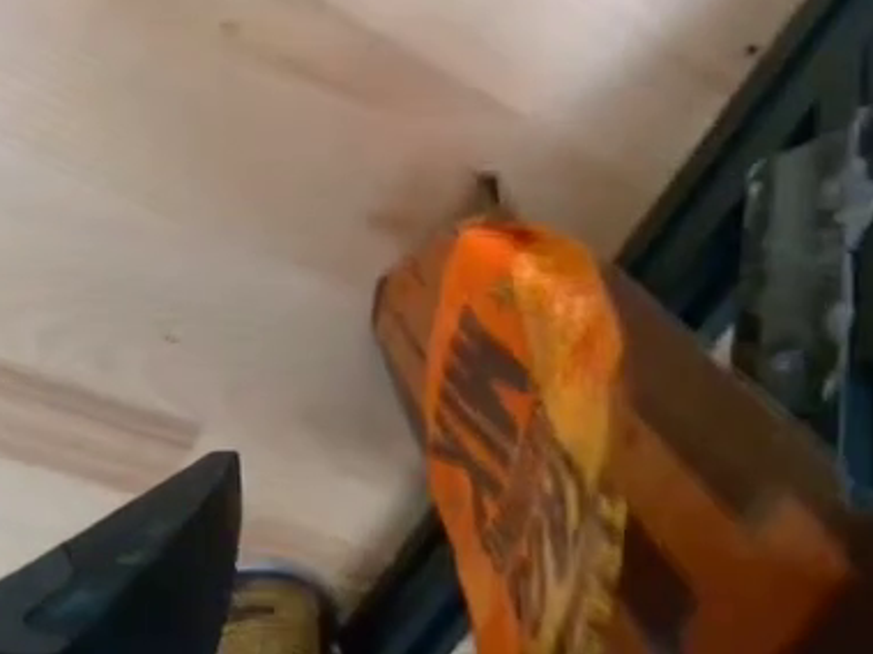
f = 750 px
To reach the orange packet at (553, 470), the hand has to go right.
